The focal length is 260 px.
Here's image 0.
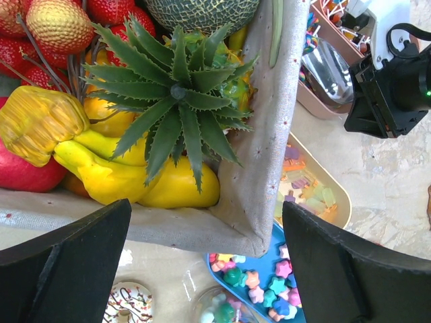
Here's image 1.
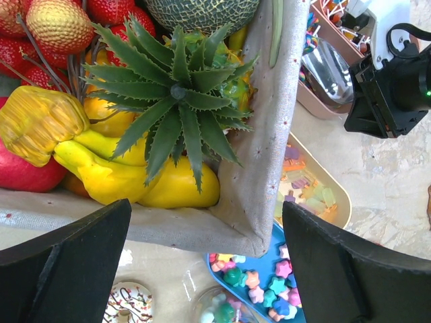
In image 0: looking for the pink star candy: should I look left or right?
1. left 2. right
2

